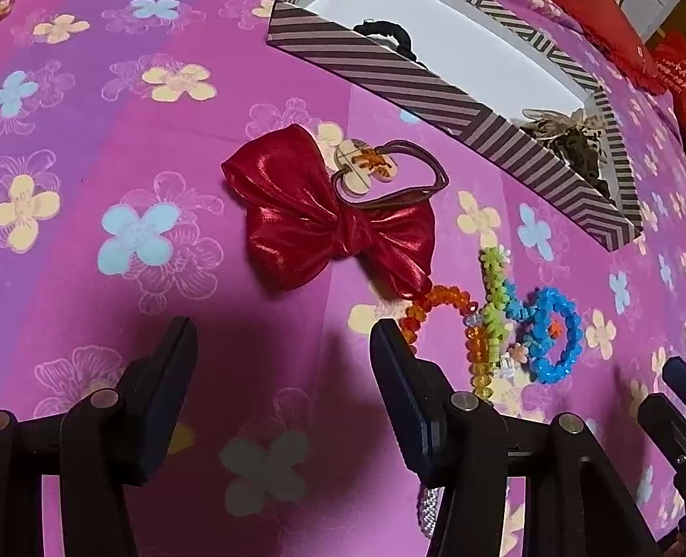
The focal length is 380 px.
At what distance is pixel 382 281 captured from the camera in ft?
0.611

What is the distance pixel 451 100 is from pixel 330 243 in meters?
0.134

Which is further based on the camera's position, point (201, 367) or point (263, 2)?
point (263, 2)

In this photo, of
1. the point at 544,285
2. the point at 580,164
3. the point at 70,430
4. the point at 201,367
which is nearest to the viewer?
the point at 70,430

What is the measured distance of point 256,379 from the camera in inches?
5.92

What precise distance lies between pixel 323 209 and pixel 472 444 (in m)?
0.120

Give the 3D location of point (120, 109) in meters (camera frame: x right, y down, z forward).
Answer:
(-0.119, -0.091, 0.167)

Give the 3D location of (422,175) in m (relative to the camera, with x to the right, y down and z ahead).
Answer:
(0.049, -0.060, 0.221)

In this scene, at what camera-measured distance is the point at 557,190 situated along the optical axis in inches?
9.65

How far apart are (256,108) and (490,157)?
16.1 centimetres

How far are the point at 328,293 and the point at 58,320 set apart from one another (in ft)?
0.395

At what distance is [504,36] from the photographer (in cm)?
34.3

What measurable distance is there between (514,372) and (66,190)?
25.3cm

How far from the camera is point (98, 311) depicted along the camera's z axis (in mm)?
135

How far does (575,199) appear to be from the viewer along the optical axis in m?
0.245

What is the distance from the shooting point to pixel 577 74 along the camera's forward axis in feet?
1.129

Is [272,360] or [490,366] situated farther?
[490,366]

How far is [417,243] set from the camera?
0.188 metres

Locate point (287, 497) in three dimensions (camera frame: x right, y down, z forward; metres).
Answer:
(-0.019, 0.090, 0.138)

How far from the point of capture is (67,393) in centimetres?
11.9

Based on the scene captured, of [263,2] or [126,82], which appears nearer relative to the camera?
[126,82]

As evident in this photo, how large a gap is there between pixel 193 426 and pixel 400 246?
0.122m

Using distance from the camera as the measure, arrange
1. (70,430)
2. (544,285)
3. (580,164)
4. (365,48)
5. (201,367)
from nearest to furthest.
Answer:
(70,430) → (201,367) → (365,48) → (544,285) → (580,164)
